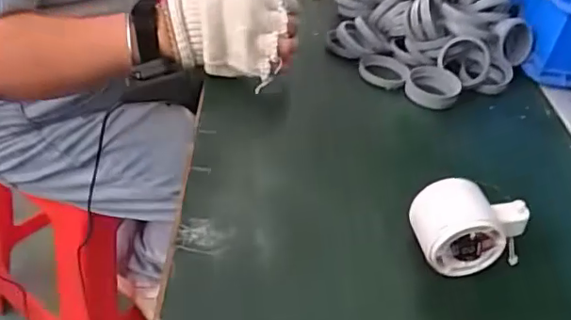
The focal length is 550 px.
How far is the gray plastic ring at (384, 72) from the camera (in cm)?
65.1
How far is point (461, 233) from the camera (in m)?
0.39
